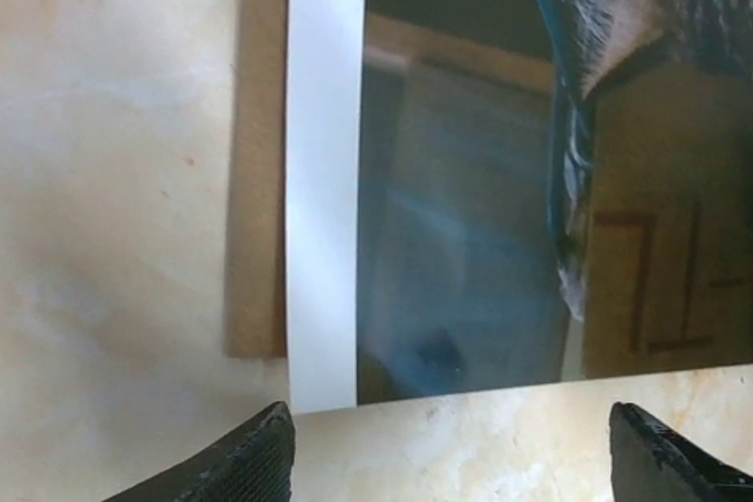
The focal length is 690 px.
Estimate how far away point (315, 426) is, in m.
0.159
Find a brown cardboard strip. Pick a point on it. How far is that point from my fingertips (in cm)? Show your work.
Where the fingertips would meet: at (452, 422), depth: about 14.9 cm
Brown cardboard strip: at (256, 157), depth: about 14.0 cm
Forward = object depth - fingertip depth = 14.0 - 14.9 = -0.9 cm
Right of the fingertips: about -4.0 cm
Down from the fingertips: about -5.5 cm
Distance = sqrt(forward^2 + right^2 + down^2) = sqrt((-0.9)^2 + (-4.0)^2 + (-5.5)^2) = 6.9 cm
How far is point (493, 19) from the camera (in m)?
0.160
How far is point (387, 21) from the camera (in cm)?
14.8
